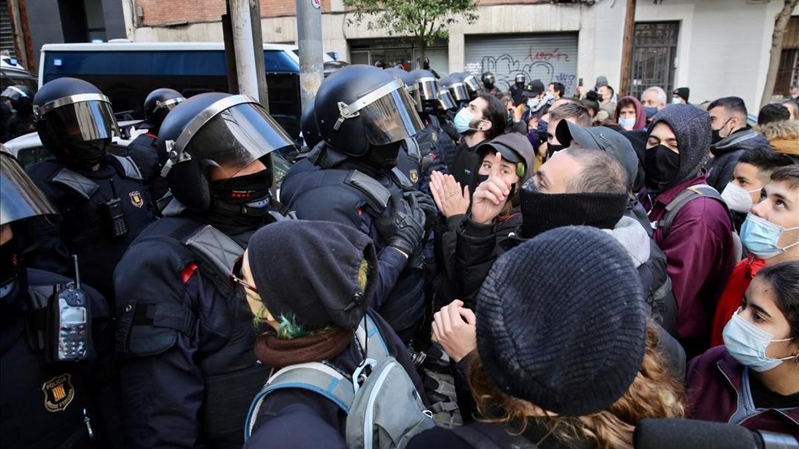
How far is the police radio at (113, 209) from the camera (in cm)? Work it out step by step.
Endpoints: (110, 181), (122, 236)
Physical span: about 34.6 cm
Apparent span = sqrt((122 - 110)^2 + (236 - 181)^2) = 56 px
Focal length: about 530 px
Distance from the camera = focal length * physical span / apparent span = 530 * 34.6 / 56 = 327.5 cm
